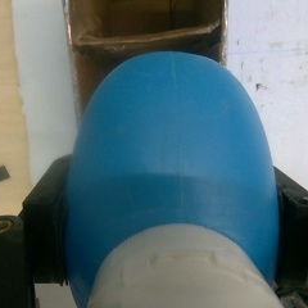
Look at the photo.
Say how far the blue bottle seen at 171,173 is from point 2,27.
a: 38.4 centimetres b: 73.3 centimetres
a: 38.4 centimetres
Say how far point 222,19 is from point 198,212.
a: 32.1 centimetres b: 7.3 centimetres c: 15.3 centimetres d: 67.1 centimetres
c: 15.3 centimetres
Say how far point 7,113 is from point 290,22.
a: 14.0 centimetres b: 8.5 centimetres c: 23.1 centimetres d: 38.1 centimetres
d: 38.1 centimetres
Say how far point 263,247 is from point 172,122.
a: 2.5 centimetres b: 4.1 centimetres
b: 4.1 centimetres
Please tell me the depth of the blue bottle seen at 171,173 as seen from the camera.
a: 7.0 centimetres b: 1.5 centimetres c: 3.3 centimetres
a: 7.0 centimetres
